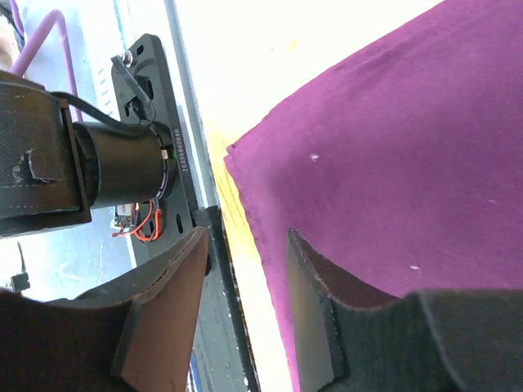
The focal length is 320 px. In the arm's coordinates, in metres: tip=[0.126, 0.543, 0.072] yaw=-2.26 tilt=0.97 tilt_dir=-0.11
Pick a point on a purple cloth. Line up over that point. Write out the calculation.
Purple cloth: at (389, 159)
Spot straight below the gripper: (302, 219)
Offset right in the picture ≈ 0.048 m
Offset up in the picture ≈ 0.036 m
Picture right, in the arm's axes = (cos(yaw), sin(yaw)) = (cos(-2.26), sin(-2.26)) = (-0.636, -0.772)
Picture up, in the arm's axes = (-sin(yaw), cos(yaw)) = (0.772, -0.636)
Move = offset right * picture right + offset up * picture up = 0.048 * (-0.636, -0.772) + 0.036 * (0.772, -0.636) = (-0.003, -0.060) m
New position = tip + move = (0.126, 0.543) + (-0.003, -0.060) = (0.123, 0.483) m
Length of the move = sqrt((-0.003)^2 + (-0.060)^2) = 0.060 m
Lined up before moving (within 0.02 m)? 0.060 >= 0.02, so no
